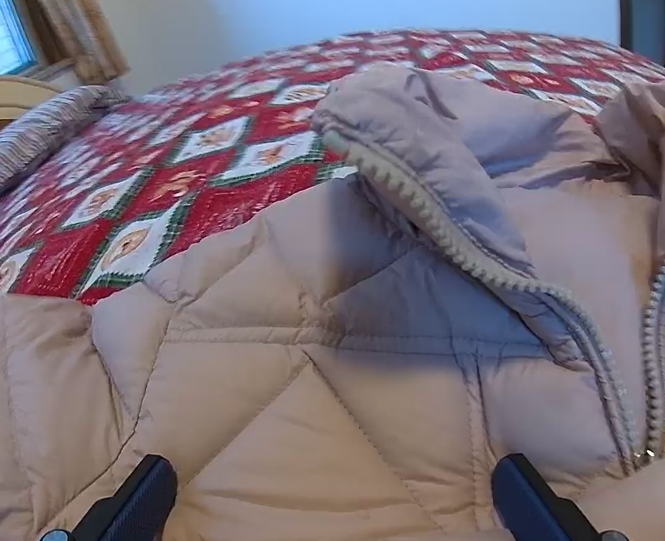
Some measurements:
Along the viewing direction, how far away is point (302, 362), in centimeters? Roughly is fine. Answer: 12 cm
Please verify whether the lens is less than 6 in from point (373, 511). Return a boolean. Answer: true
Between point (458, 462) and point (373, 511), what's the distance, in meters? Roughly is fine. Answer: 0.03 m
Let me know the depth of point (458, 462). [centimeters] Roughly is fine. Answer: 9 cm
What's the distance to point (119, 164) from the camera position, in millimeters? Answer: 395 mm
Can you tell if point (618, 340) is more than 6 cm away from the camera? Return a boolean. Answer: true
